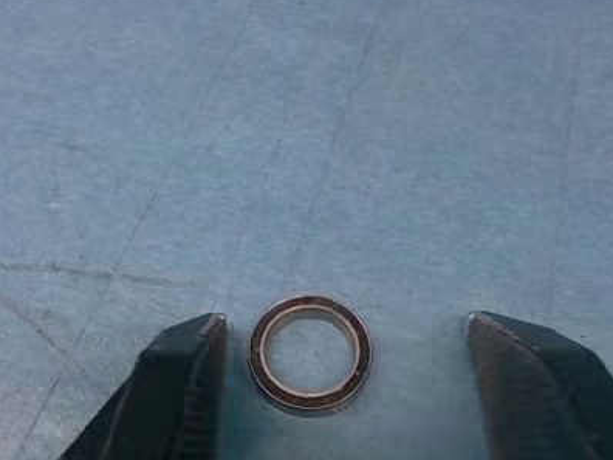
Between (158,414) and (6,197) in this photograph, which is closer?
(158,414)

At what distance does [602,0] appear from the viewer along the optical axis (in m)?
0.169

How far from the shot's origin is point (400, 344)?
11.0 cm

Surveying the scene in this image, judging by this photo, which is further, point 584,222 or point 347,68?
point 347,68

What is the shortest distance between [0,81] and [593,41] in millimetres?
147

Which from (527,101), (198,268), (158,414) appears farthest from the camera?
(527,101)

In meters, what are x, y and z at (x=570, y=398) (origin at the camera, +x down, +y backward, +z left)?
(0.020, -0.071, -0.031)

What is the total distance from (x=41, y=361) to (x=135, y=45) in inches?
3.33

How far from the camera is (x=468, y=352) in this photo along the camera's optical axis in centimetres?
10.9

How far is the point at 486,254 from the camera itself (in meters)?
0.122

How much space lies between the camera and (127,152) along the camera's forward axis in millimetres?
135

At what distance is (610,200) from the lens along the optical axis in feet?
0.428

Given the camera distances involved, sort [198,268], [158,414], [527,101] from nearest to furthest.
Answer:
[158,414], [198,268], [527,101]

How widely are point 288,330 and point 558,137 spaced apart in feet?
0.250

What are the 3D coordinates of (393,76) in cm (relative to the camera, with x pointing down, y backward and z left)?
(-3.6, -14.9, -2.1)

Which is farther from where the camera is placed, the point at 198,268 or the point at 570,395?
the point at 198,268

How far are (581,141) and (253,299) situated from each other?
0.082 meters

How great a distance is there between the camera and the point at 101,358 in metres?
0.108

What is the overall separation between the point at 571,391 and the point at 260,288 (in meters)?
0.060

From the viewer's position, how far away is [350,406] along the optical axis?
10.3cm

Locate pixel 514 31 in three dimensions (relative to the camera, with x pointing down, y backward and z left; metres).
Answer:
(-0.050, -0.160, -0.053)

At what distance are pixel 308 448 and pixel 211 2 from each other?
0.119 metres

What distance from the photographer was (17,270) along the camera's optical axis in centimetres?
11.7
